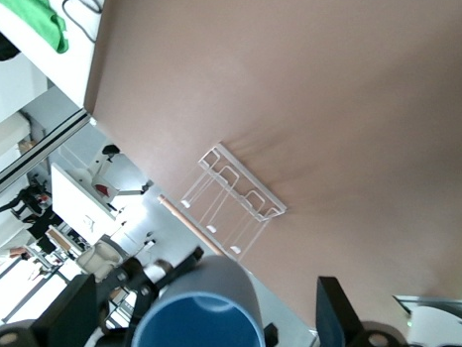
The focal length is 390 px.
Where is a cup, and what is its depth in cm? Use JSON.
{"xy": [198, 326], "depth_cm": 26.1}
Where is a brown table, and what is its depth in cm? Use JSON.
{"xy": [363, 55], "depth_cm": 51.6}
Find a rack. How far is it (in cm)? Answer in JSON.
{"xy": [239, 198], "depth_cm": 101.5}
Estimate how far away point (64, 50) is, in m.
1.070
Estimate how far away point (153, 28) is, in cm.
76.7
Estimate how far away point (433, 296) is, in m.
0.793
